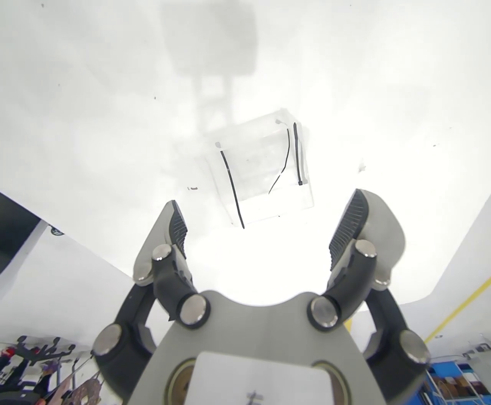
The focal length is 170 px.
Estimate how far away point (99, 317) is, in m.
1.877
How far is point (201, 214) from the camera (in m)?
0.235
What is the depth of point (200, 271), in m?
0.314
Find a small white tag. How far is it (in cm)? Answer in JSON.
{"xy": [222, 379], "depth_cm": 4.4}
